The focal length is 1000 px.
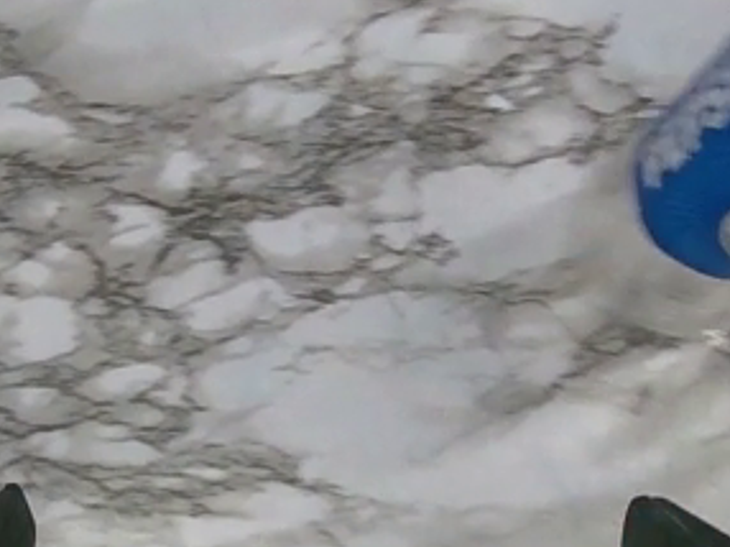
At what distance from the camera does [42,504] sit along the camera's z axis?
0.304 metres

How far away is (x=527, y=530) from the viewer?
31.7cm

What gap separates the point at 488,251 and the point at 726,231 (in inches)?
4.08

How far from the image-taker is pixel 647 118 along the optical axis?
364 mm

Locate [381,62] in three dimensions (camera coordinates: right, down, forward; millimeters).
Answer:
(6, -72, 359)

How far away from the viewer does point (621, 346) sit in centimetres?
33.9

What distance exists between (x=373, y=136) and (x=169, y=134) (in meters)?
0.069

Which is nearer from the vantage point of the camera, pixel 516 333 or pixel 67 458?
pixel 67 458

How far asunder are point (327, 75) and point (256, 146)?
3.6 centimetres

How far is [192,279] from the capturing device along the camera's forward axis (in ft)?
1.080

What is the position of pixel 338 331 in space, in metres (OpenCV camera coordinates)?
(-0.009, 0.019, 0.329)

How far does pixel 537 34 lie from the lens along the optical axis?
1.209 feet

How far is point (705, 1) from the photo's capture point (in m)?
0.380

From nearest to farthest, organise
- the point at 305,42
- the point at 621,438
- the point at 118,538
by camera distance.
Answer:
the point at 118,538
the point at 621,438
the point at 305,42

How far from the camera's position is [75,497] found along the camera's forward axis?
0.305 meters

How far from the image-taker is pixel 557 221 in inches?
13.74

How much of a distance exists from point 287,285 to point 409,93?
81mm

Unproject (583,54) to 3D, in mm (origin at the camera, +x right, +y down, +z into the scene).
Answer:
(78, -77, 368)

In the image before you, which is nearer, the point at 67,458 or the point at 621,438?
the point at 67,458

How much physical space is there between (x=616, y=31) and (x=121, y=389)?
216 mm

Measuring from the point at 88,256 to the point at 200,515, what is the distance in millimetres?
91

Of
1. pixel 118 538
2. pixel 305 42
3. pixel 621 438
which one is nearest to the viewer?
pixel 118 538

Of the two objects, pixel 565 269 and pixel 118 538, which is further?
pixel 565 269
